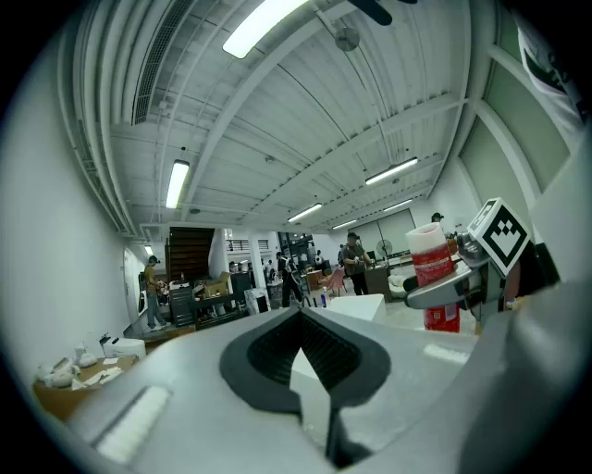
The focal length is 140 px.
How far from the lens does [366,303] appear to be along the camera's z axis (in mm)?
1517

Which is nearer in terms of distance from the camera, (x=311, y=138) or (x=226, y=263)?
(x=311, y=138)

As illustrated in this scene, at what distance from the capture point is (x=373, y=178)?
2.561 m

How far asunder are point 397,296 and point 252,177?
3603 millimetres

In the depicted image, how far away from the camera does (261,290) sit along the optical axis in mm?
3400

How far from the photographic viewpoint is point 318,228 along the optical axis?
5238mm

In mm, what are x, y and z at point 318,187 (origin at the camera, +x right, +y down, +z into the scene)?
(517, -1228, 3227)

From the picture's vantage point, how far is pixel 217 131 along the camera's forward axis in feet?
3.823

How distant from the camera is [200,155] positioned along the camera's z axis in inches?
57.68

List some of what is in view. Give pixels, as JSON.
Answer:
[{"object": "red bottle", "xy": [432, 262]}]

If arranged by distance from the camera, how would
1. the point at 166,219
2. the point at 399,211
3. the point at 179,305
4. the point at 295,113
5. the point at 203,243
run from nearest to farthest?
the point at 295,113 → the point at 179,305 → the point at 166,219 → the point at 203,243 → the point at 399,211

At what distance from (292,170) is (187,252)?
12.554ft

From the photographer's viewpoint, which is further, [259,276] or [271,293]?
[271,293]

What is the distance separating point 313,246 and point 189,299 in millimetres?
4340

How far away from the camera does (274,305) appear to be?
13.507 feet

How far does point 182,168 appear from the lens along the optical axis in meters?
1.278

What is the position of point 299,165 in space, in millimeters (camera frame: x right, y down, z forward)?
(38, -1306, 2325)

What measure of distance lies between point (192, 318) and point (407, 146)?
5788mm
